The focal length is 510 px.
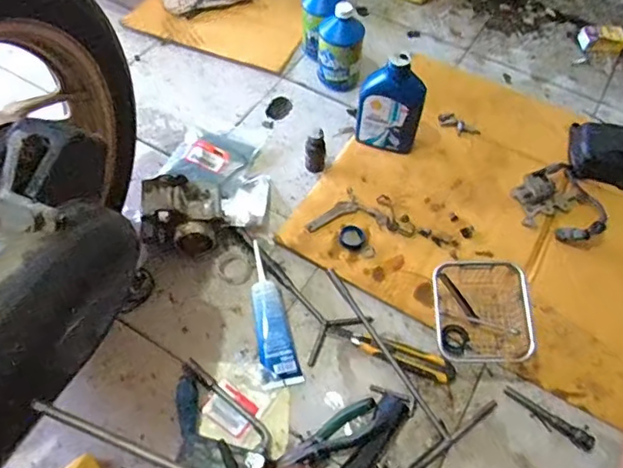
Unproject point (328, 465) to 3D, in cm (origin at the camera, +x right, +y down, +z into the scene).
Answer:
(2.2, 31.1, 69.3)

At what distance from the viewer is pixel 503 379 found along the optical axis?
30.68 inches

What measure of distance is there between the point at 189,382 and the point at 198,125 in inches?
21.37

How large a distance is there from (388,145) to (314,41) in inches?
11.95

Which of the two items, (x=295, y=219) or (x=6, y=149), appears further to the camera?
(x=295, y=219)

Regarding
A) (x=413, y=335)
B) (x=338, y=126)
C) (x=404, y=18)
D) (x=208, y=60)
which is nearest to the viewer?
(x=413, y=335)

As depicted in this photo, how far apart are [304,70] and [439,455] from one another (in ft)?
2.71

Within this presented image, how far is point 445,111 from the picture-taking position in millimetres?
1105

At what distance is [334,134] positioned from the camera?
3.413 feet

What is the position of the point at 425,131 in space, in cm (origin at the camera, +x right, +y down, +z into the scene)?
(23.0, -20.7, 103.5)

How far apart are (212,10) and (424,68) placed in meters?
0.54

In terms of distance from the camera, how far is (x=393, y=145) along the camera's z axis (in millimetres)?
974

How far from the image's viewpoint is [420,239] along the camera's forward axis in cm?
89.4

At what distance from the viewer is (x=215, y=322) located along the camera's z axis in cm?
81.6

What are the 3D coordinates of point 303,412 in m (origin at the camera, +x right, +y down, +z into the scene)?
(-0.012, 0.257, 0.742)

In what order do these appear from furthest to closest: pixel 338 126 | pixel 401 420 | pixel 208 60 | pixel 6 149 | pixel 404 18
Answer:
1. pixel 404 18
2. pixel 208 60
3. pixel 338 126
4. pixel 401 420
5. pixel 6 149

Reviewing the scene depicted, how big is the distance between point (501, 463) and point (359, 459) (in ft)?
0.67

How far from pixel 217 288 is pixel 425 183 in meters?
0.43

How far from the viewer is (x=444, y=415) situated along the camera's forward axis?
745 millimetres

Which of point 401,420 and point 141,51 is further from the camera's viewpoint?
point 141,51

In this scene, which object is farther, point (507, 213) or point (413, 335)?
point (507, 213)

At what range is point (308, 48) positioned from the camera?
1.14m

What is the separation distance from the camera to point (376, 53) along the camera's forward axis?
1274mm
